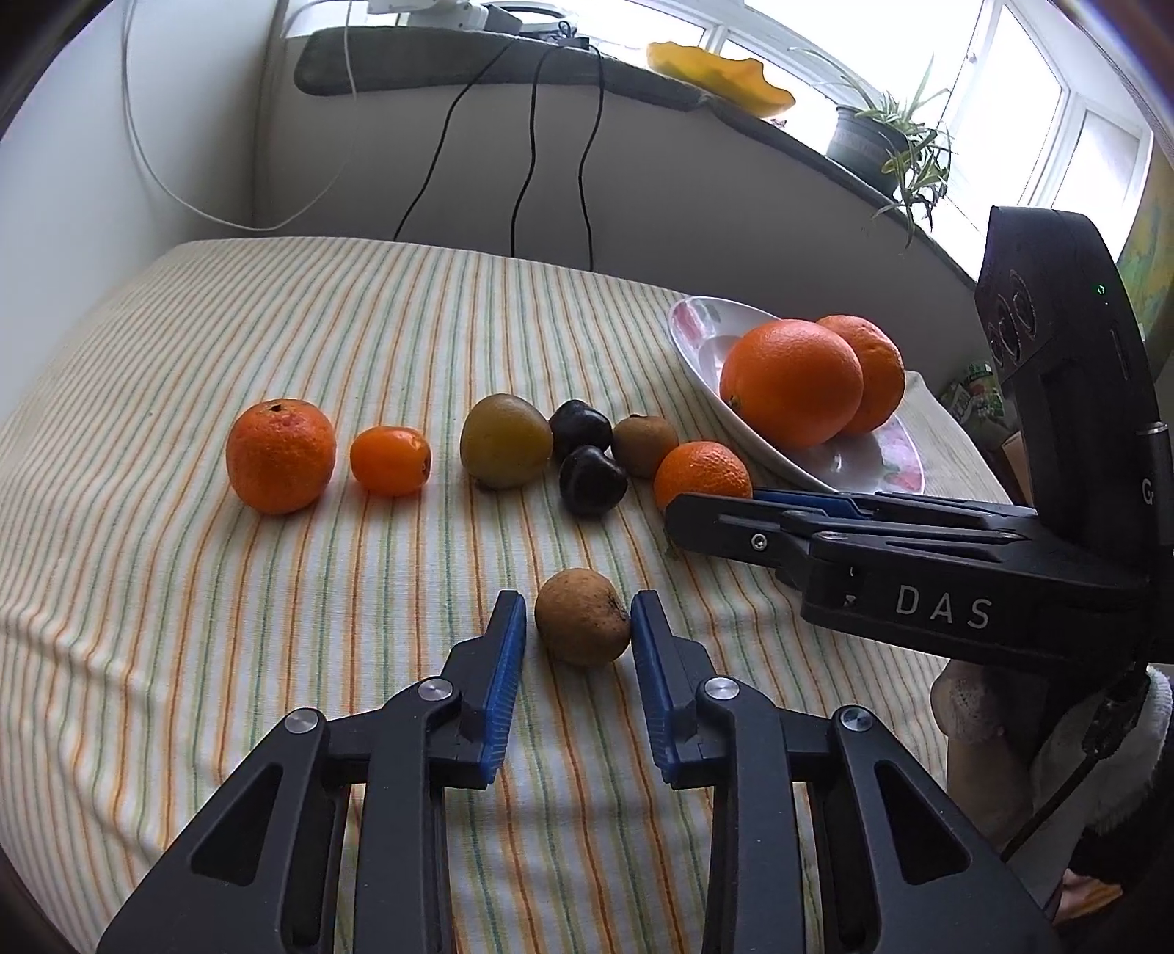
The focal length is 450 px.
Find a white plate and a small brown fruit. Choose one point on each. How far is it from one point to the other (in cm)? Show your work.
White plate: pixel (874, 461), depth ≈ 23.0 cm
Small brown fruit: pixel (580, 617), depth ≈ 11.2 cm
Offset in the image plane ≈ 18.5 cm
Depth offset = 23.0 - 11.2 = 11.8 cm
Distance = √(offset in the image plane² + depth offset²) = √(18.5² + 11.8²) = 21.9 cm
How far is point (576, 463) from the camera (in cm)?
15.7
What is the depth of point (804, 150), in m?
0.375
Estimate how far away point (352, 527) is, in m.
0.132
